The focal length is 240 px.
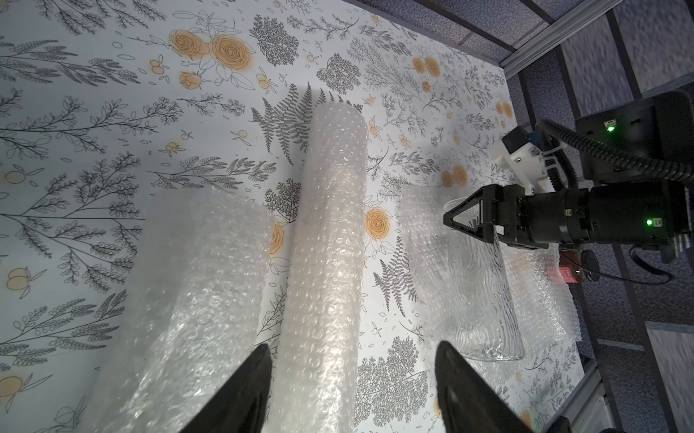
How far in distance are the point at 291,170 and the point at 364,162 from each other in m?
0.09

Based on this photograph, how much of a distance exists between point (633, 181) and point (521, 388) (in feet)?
1.22

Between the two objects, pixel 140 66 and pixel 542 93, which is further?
pixel 542 93

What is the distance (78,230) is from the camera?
18.2 cm

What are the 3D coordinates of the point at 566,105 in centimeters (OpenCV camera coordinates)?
(52.7, -25.0, 59.1)

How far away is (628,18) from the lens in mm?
500

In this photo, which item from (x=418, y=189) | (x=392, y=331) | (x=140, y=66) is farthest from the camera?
(x=418, y=189)

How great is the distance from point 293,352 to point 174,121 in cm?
22.6

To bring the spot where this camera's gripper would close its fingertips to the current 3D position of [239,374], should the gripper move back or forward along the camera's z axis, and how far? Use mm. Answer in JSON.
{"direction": "back", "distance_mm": 19}

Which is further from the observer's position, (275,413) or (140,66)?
(140,66)

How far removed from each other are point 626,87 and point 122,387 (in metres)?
0.86

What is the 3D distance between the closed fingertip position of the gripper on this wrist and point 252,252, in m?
0.12

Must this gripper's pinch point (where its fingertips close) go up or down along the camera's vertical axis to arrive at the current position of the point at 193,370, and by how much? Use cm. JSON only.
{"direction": "down", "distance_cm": 3.5}

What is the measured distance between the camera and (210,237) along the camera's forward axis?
158 millimetres

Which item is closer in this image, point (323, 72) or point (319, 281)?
point (319, 281)

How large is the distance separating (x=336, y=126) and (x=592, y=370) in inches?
30.58

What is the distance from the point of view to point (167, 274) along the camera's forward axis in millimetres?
148

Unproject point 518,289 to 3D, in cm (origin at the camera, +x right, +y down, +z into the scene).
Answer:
(32.1, 13.3, 46.5)

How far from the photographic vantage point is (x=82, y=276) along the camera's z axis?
0.18 meters

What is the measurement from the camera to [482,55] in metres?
0.62

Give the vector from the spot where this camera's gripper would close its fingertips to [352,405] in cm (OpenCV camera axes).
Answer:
(0.2, 10.0, 11.0)

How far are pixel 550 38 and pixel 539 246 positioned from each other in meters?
0.58

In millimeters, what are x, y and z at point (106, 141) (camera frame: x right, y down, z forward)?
(-201, -57, 201)

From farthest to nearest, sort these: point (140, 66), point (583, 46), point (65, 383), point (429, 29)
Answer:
point (583, 46), point (429, 29), point (140, 66), point (65, 383)

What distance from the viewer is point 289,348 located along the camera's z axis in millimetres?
206

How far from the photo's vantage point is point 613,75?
20.57 inches

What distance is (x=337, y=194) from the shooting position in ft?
0.76
